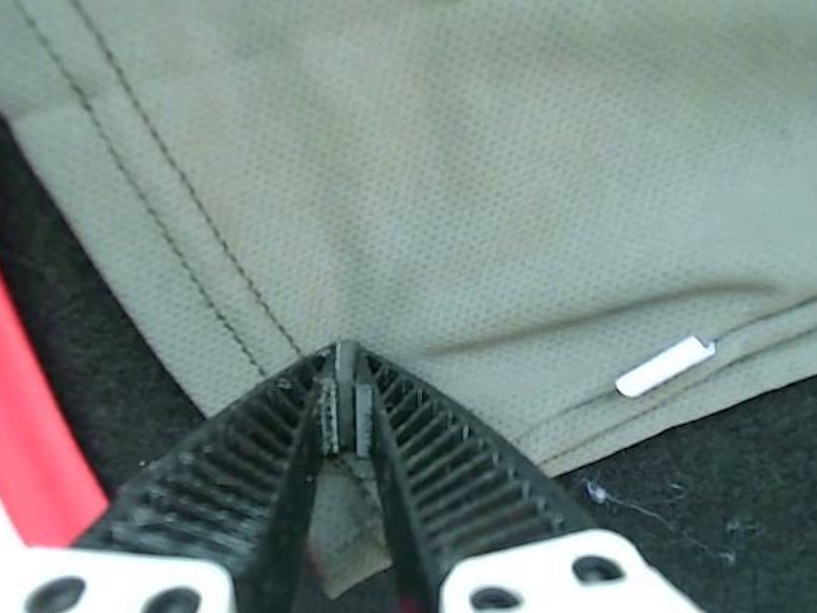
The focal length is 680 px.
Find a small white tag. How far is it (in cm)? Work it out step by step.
Position in the image: (666, 367)
Edges: (619, 392), (707, 342)
Apparent size = √((707 - 619)² + (392 - 342)²) = 101 px
Physical size ≈ 2.2 cm
Distance = focal length × physical size / apparent size = 680 × 2.2 / 101 = 14.8 cm
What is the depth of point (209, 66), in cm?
13.7
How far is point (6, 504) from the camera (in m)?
0.124
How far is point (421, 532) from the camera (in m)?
0.095
